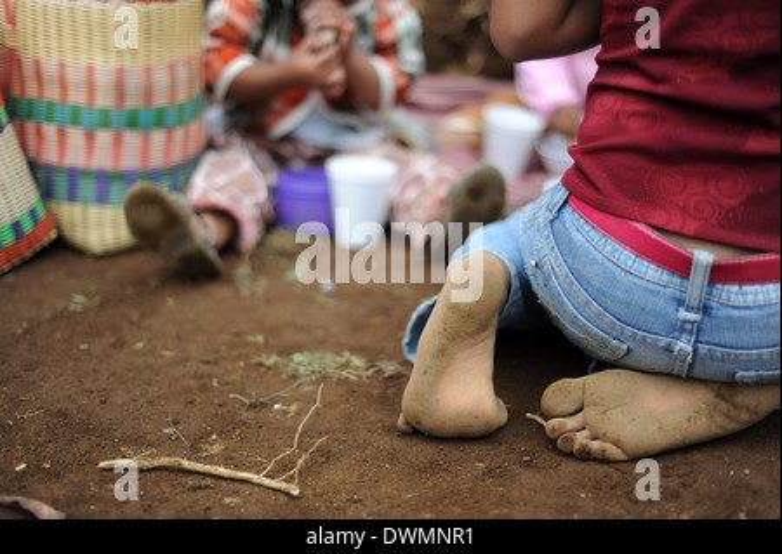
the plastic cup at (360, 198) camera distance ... 1.55 metres
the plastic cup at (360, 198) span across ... 0.07 metres
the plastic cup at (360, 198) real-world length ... 0.11 metres
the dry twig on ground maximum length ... 0.19 metres
